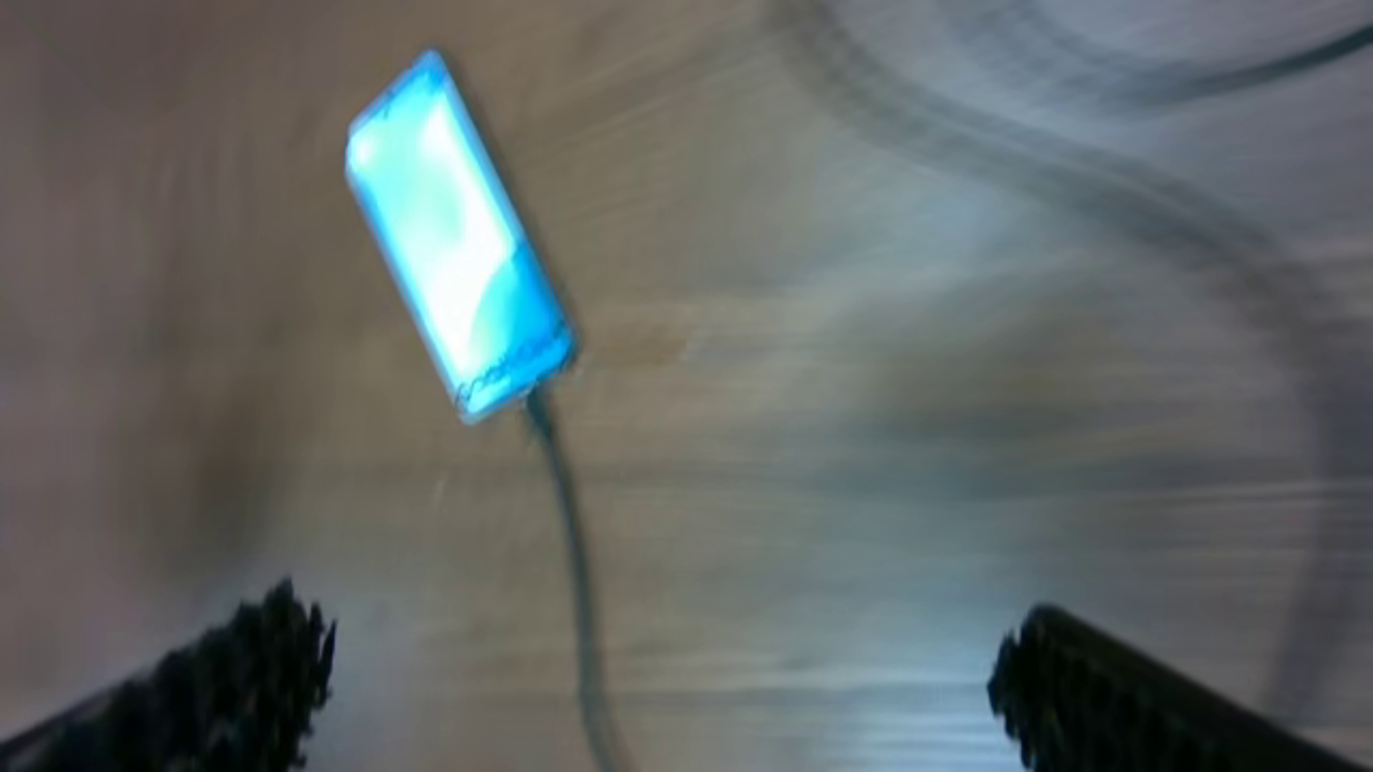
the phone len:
16 centimeters
